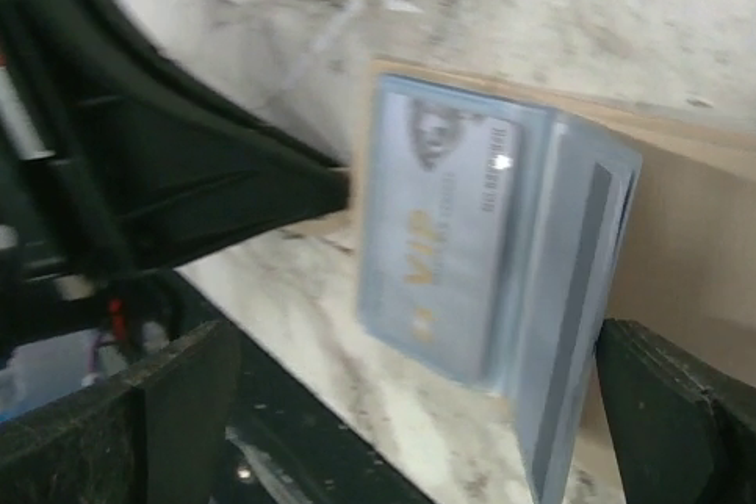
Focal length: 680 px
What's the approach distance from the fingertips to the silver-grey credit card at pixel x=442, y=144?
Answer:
About 79 millimetres.
